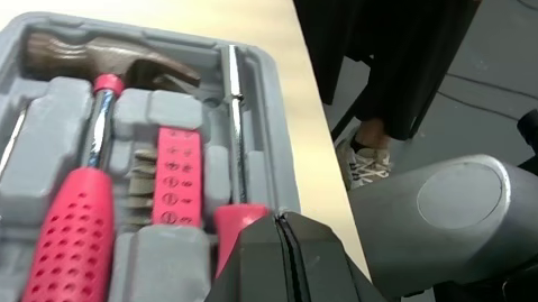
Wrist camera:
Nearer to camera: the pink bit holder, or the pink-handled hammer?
the pink-handled hammer
